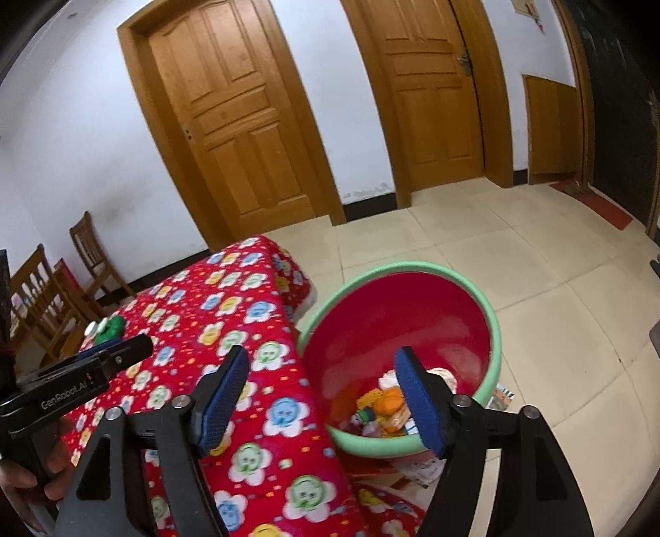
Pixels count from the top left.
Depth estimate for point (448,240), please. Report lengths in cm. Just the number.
120.8
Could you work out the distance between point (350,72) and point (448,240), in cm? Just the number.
106.4
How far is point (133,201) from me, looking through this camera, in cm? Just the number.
139.5
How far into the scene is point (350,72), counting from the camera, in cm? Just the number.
103.3
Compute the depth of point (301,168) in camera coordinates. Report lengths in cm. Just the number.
157.5
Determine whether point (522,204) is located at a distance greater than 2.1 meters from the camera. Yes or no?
No.
